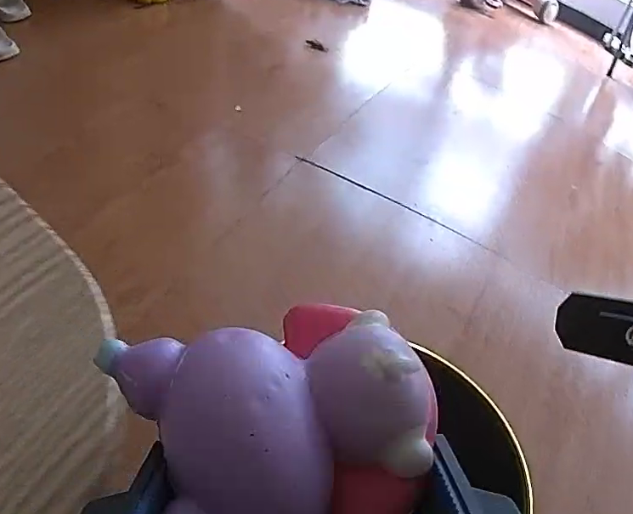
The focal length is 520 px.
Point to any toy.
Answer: (258, 440)
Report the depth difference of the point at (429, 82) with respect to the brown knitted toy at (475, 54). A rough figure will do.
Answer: I don't see the brown knitted toy anywhere in the frame.
